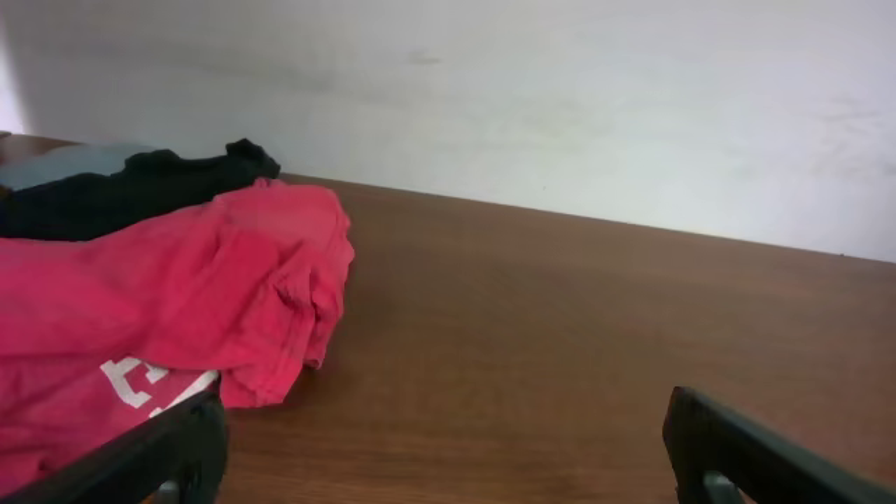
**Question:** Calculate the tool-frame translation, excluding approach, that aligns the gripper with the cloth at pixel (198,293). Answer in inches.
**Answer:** Left by 6.4 in / down by 3.2 in.

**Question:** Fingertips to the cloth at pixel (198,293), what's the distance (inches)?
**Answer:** 10.1 in.

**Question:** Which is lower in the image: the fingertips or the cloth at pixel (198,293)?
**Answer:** The fingertips.

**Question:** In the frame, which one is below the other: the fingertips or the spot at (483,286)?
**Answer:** The fingertips.

